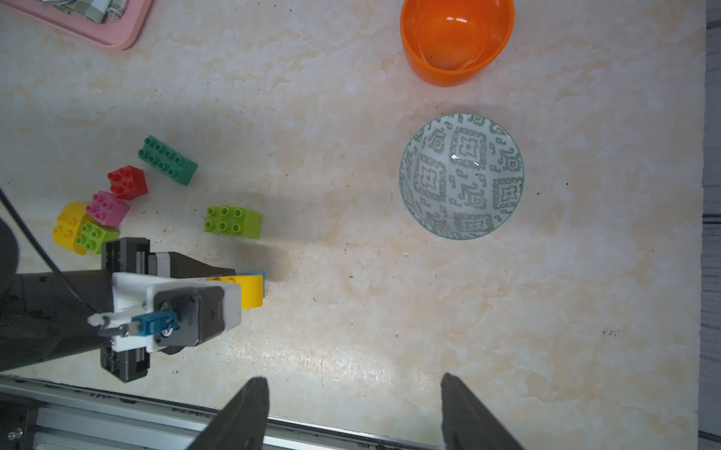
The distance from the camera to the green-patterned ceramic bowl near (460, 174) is 27.7 centimetres.
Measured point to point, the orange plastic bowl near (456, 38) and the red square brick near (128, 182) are 42.4 centimetres apart.
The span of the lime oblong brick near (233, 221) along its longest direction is 6.7 centimetres.
